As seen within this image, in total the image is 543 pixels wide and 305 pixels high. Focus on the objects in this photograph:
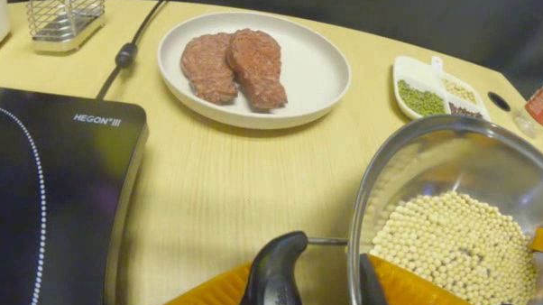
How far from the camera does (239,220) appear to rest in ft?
0.665

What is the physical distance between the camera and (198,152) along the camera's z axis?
235 mm

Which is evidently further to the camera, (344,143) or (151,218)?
(344,143)

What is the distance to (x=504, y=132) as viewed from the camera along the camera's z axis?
0.199 metres

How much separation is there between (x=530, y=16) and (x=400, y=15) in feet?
1.287

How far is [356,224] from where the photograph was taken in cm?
13.0

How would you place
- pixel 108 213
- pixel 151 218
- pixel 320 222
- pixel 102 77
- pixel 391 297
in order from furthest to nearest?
pixel 102 77, pixel 320 222, pixel 151 218, pixel 108 213, pixel 391 297

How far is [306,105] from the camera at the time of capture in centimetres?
28.8

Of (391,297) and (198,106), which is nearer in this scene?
(391,297)

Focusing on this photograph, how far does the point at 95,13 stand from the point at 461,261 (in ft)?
1.727

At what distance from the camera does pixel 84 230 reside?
0.127 meters

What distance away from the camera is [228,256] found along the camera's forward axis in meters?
0.183

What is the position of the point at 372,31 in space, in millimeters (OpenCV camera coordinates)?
(198, -275, 503)

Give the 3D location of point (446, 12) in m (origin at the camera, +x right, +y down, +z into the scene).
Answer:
(0.357, -0.328, 0.449)

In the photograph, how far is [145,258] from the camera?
0.169 meters

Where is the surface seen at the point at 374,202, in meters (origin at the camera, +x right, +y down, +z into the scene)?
(0.066, 0.038, 0.177)

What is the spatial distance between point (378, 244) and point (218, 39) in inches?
11.70

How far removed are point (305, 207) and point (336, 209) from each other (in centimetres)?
2.6

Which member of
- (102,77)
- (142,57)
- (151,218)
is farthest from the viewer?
(142,57)

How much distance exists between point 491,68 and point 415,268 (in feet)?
2.301

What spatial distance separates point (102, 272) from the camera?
4.50 inches

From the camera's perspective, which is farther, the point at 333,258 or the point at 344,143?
the point at 344,143

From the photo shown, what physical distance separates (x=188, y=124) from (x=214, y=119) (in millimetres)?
29
